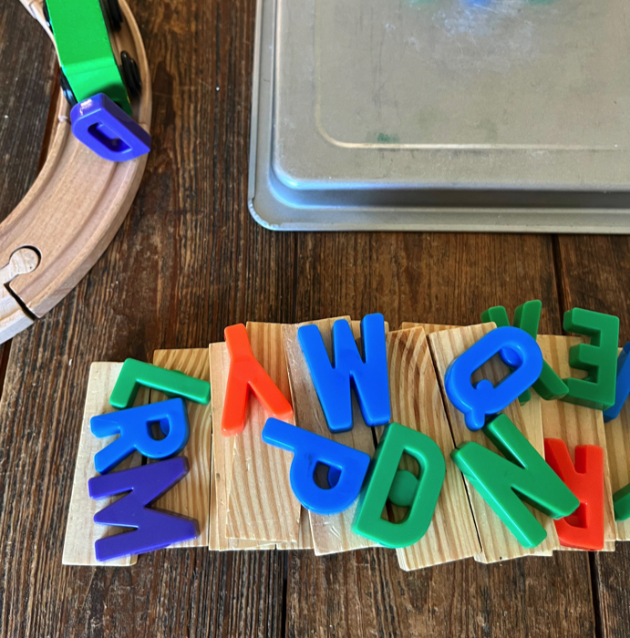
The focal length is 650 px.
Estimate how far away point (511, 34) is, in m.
0.298
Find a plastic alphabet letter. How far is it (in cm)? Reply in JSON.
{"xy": [515, 480], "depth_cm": 22.3}
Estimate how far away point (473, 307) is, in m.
0.289
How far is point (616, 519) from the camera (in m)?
0.241
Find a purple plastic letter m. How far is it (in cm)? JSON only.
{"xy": [139, 510], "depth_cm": 23.4}
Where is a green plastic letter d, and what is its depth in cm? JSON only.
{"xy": [387, 479], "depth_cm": 22.2}
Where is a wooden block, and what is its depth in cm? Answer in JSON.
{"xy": [432, 423], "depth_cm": 23.6}
